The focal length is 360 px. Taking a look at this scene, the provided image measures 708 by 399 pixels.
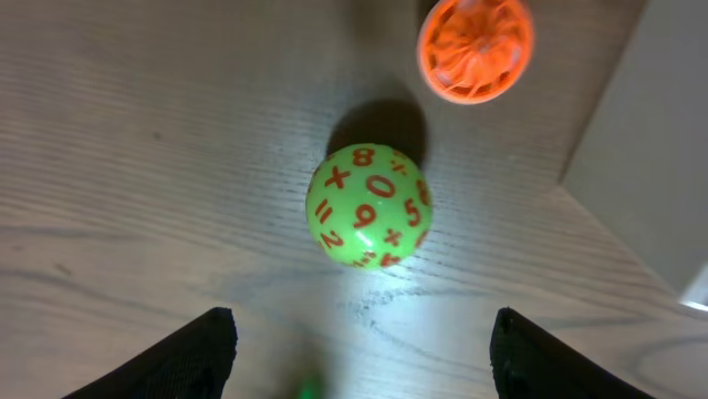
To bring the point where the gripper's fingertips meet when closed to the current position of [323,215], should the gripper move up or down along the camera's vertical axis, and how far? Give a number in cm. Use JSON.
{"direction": "up", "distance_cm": 2.6}

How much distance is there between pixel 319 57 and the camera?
0.193 meters

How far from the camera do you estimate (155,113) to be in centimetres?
21.3

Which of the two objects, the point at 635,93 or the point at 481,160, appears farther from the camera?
the point at 481,160

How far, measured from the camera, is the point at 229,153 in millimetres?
221

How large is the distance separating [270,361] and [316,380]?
4.3cm

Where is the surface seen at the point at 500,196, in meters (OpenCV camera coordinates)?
(0.089, -0.002, 0.221)

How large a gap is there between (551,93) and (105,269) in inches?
12.73

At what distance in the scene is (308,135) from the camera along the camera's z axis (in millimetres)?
213

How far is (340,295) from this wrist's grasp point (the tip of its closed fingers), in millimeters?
172

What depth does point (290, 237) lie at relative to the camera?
0.244 m

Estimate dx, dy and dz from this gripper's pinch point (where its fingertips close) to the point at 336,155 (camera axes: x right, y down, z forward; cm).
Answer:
(-0.9, -5.6, 8.4)

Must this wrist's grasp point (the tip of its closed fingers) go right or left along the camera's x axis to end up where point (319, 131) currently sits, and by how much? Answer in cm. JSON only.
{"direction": "left", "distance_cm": 2.1}

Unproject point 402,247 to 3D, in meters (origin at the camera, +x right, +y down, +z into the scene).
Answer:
(0.022, 0.023, 0.171)

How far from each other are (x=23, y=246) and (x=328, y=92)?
258 mm

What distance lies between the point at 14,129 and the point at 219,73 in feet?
0.467

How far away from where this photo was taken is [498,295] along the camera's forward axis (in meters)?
0.253

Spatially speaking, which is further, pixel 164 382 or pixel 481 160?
pixel 481 160

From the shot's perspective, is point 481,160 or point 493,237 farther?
point 493,237

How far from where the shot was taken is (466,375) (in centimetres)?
29.0

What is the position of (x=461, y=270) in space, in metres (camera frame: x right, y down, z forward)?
(0.073, 0.049, 0.246)

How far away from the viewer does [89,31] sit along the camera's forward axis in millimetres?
196

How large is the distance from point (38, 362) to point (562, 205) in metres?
0.450

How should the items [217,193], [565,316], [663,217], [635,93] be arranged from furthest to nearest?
1. [565,316]
2. [217,193]
3. [635,93]
4. [663,217]

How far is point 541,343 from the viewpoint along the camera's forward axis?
7.3 cm

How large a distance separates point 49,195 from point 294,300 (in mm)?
184

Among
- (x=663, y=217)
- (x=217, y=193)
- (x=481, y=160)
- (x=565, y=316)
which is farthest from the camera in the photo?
(x=565, y=316)
